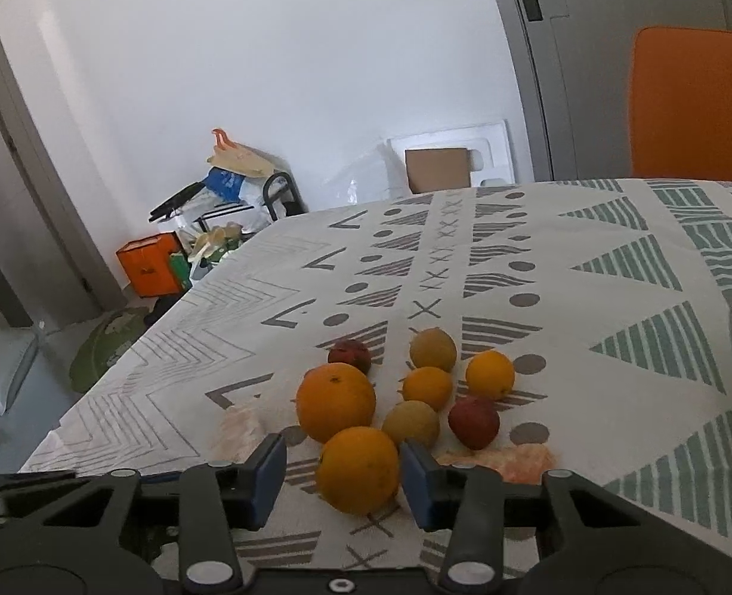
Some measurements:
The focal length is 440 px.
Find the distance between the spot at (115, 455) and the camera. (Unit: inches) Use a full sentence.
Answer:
The spot at (115, 455) appears at a camera distance of 10.1 inches.
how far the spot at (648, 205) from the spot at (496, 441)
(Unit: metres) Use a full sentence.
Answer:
In the real scene, the spot at (648, 205) and the spot at (496, 441) are separated by 0.274 metres, point to point.
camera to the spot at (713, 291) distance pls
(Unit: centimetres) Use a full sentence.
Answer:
The spot at (713, 291) has a depth from the camera of 22.1 centimetres.
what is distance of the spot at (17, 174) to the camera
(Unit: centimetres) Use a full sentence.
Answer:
In this image, the depth of the spot at (17, 174) is roughly 206.3 centimetres.
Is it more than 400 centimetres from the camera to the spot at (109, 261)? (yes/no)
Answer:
No
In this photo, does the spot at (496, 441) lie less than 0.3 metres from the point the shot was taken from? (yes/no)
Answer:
Yes
